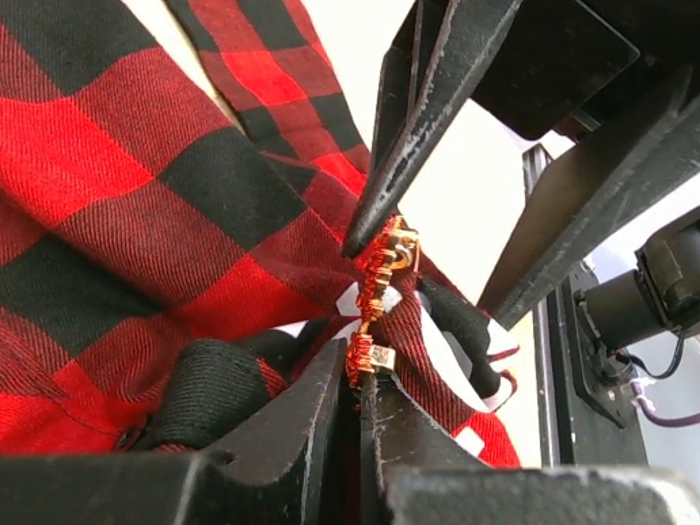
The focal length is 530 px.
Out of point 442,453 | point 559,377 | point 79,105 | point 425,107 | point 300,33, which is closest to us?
point 442,453

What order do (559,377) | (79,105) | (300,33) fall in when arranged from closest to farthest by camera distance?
(79,105), (300,33), (559,377)

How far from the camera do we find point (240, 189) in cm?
17.1

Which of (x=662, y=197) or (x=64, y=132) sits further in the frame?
(x=64, y=132)

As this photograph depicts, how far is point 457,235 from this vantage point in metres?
0.403

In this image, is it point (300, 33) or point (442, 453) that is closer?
point (442, 453)

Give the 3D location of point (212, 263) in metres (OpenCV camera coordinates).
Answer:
(-0.040, 0.000, 0.158)

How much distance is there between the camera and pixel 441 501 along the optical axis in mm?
39

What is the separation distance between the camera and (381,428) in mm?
87

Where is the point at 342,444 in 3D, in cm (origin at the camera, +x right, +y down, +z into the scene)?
(-0.1, 3.3, 9.5)

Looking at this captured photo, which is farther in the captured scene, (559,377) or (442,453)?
(559,377)

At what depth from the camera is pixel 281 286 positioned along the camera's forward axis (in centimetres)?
16.0

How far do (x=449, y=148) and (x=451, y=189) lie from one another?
2.28 inches

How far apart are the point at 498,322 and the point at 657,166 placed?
0.055 m

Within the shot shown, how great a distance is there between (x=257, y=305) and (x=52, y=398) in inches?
2.22

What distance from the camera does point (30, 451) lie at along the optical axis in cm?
12.8

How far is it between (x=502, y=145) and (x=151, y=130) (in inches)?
19.43

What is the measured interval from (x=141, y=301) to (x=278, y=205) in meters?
0.051

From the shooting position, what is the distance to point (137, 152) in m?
0.166

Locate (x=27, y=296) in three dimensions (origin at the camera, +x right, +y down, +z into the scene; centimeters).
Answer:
(-8.9, 0.9, 15.2)

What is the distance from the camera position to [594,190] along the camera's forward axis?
0.419ft

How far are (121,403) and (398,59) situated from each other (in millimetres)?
133

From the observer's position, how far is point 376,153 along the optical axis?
0.153 metres
